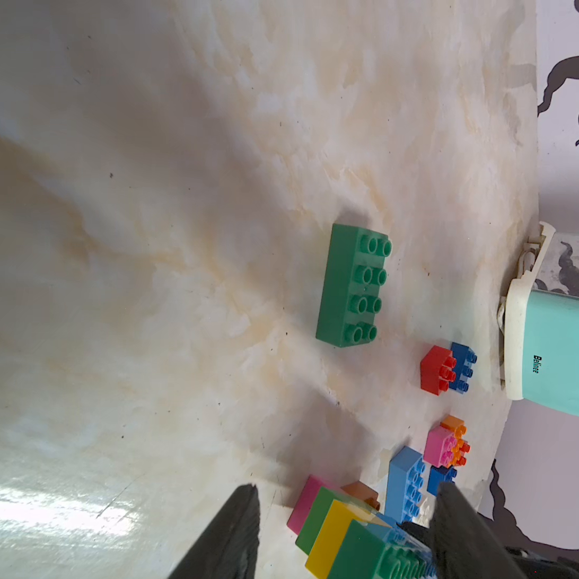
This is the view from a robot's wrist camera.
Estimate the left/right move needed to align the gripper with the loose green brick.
Around 0.7 centimetres right.
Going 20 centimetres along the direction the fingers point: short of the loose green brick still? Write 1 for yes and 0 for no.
0
